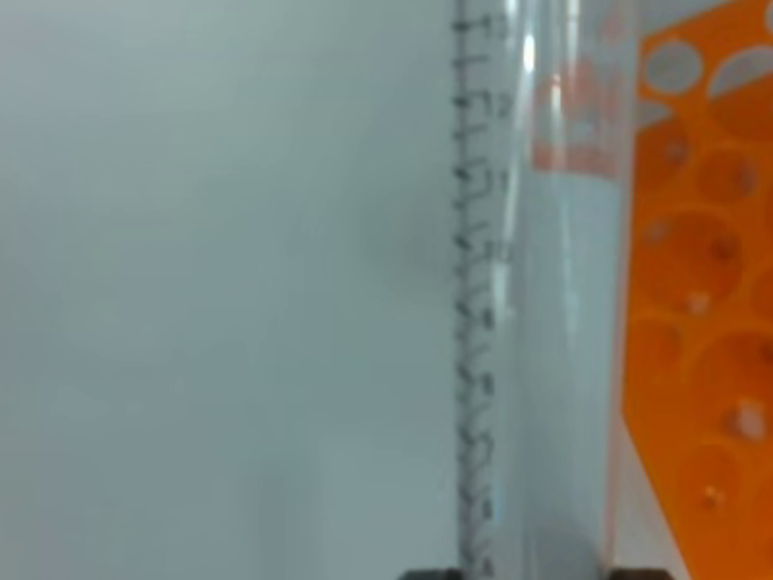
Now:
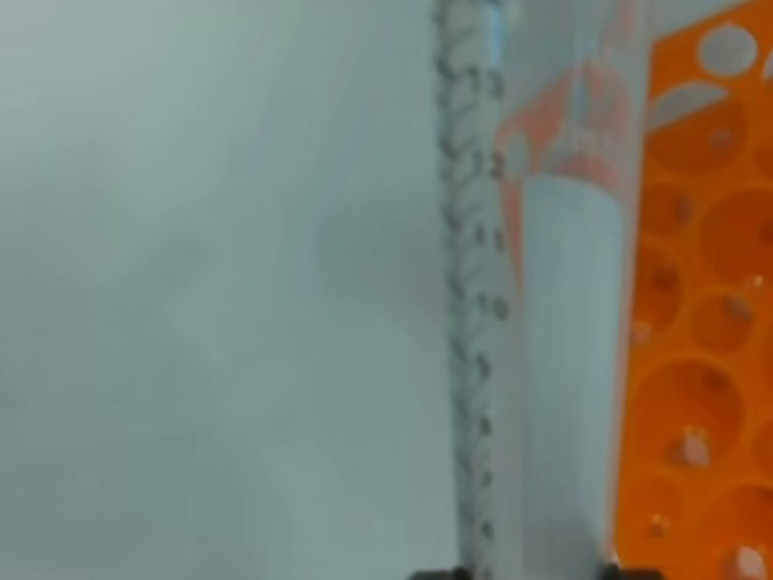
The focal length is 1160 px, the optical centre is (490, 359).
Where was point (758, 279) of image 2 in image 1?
out of view
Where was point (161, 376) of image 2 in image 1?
[213, 337]
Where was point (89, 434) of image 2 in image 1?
[142, 393]
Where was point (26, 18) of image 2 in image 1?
out of view
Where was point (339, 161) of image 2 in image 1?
[394, 124]
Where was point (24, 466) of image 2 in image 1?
[77, 424]
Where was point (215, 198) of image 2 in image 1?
[269, 159]
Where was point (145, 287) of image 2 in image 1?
[199, 248]
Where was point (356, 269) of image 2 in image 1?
[409, 234]
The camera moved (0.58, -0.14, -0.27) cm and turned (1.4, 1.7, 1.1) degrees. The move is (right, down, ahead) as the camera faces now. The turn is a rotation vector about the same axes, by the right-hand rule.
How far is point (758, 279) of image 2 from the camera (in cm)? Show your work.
In image 1: out of view, so can't triangulate
Depth by eye ~ 31.7 cm
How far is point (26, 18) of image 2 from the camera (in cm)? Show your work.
In image 1: out of view, so can't triangulate
Depth by eye ~ 38.5 cm
